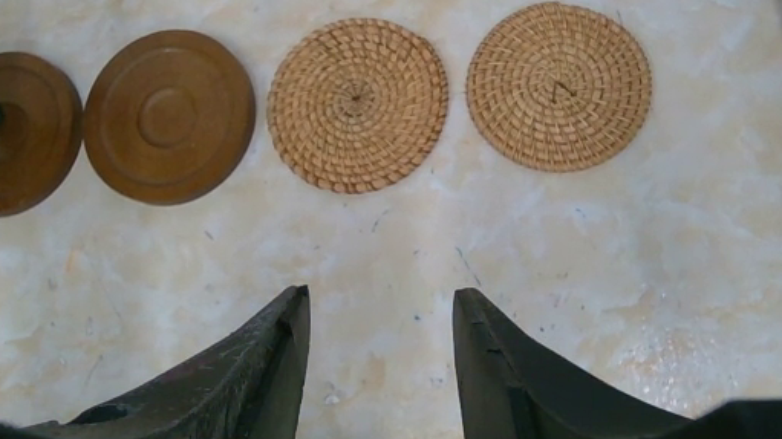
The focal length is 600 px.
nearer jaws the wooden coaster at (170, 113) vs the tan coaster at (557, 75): the tan coaster
